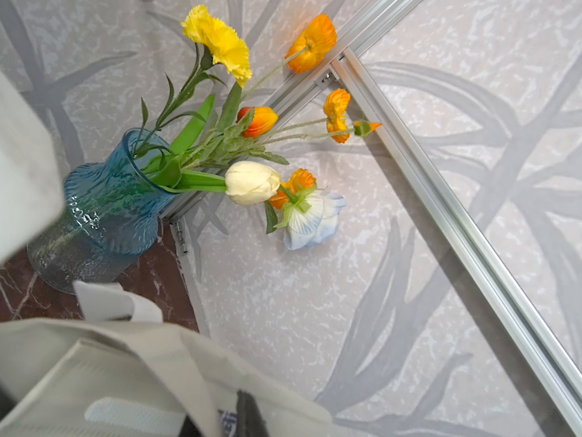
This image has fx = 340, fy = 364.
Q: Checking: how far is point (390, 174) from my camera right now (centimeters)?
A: 47.1 centimeters.
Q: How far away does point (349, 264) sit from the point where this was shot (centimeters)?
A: 48.2 centimeters.
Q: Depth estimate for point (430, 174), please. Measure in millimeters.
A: 412 millimeters.
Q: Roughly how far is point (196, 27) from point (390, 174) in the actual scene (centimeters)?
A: 29.9 centimeters.
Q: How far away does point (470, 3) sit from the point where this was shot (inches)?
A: 17.7 inches.
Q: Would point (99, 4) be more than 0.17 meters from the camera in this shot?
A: Yes.
